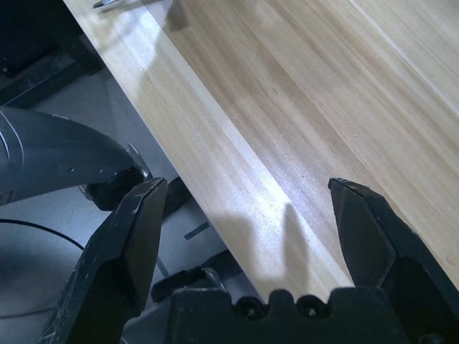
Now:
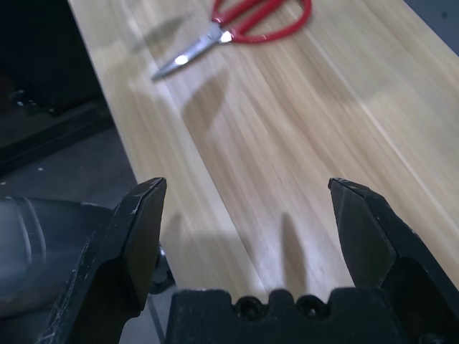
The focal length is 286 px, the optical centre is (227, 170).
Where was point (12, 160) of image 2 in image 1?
out of view
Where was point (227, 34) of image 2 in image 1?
out of view
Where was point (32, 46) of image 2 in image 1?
out of view
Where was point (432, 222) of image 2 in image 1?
[365, 34]
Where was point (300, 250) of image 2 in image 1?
[253, 74]
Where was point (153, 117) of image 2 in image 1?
out of view
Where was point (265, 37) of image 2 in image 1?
out of view
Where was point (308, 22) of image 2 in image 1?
out of view
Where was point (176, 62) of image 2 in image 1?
out of view
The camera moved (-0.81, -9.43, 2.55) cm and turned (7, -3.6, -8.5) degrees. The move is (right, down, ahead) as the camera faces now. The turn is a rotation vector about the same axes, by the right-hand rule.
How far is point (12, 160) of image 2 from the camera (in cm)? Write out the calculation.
Match in image 1: out of view, so can't triangulate
Depth by eye ≈ 82.9 cm
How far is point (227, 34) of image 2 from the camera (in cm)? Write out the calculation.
Match in image 1: out of view, so can't triangulate
Depth by eye ≈ 26.1 cm
